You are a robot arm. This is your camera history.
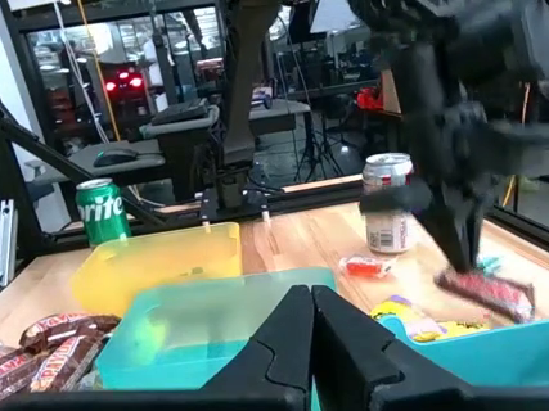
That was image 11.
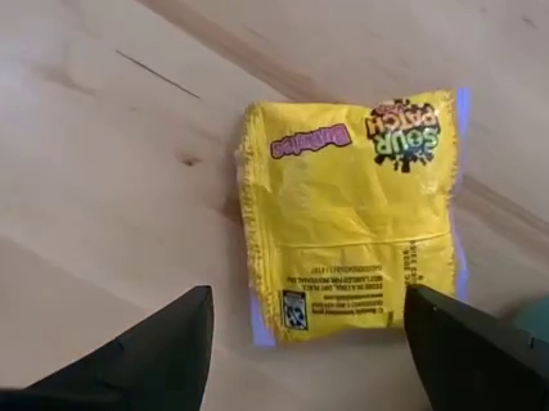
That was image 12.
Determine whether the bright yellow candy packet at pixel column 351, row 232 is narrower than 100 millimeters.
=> yes
